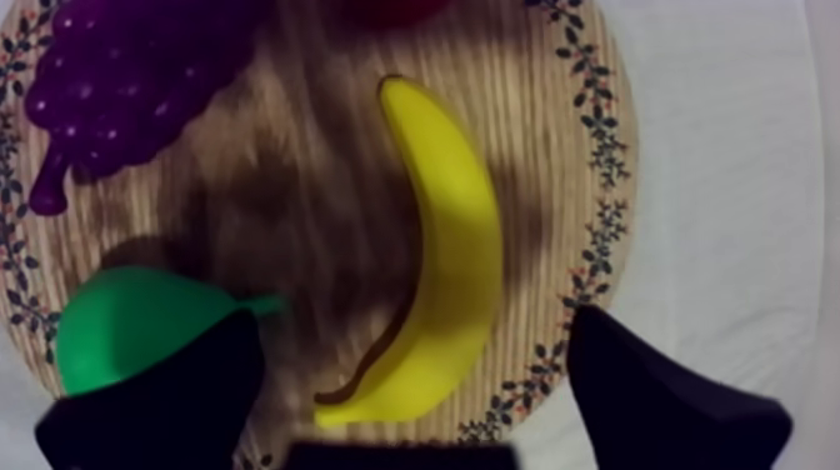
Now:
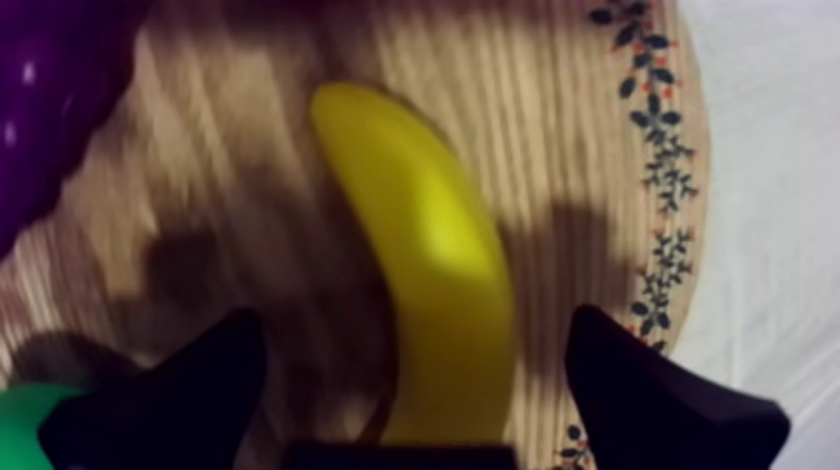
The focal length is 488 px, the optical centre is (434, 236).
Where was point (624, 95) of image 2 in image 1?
[577, 105]
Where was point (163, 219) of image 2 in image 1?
[262, 156]
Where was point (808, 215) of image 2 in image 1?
[729, 212]
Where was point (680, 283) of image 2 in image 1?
[618, 240]
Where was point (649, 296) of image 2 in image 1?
[594, 248]
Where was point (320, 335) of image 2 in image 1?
[362, 252]
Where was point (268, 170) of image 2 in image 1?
[342, 131]
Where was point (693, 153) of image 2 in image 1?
[626, 147]
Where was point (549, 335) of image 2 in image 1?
[521, 269]
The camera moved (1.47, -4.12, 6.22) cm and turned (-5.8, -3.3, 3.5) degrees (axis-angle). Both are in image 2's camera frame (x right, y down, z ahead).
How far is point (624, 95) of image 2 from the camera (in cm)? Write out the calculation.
Same point in image 1: (577, 105)
Lens distortion: too large to triangulate
Depth ≈ 13.0 cm
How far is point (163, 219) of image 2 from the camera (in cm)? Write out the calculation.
Same point in image 1: (262, 156)
Lens distortion: too large to triangulate
Depth ≈ 11.8 cm
